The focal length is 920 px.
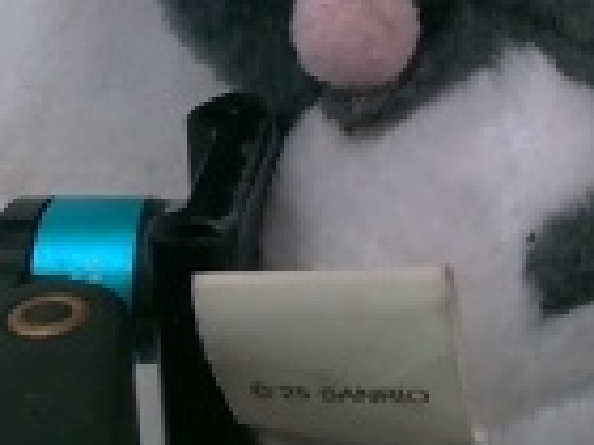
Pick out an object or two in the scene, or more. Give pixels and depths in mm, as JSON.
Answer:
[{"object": "white label", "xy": [341, 353], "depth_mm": 75}, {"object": "pink nose", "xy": [362, 23], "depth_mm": 72}]

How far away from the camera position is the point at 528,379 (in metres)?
0.077

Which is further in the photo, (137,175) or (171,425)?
(137,175)

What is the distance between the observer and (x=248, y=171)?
0.284ft

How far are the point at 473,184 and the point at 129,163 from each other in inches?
2.45

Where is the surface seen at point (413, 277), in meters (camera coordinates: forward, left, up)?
(0.069, -0.009, -0.004)

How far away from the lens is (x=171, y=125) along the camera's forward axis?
12.5 cm

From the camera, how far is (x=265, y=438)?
0.086 meters

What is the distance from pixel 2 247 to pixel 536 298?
48 mm

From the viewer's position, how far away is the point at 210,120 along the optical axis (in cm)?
9.4

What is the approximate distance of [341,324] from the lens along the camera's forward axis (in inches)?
2.88

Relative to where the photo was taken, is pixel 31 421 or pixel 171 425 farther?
pixel 171 425

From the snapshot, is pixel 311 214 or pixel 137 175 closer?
pixel 311 214

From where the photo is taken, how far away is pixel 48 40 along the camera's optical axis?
0.124 metres

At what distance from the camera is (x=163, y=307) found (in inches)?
3.22

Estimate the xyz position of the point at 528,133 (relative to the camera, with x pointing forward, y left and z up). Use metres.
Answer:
(0.075, -0.019, 0.007)
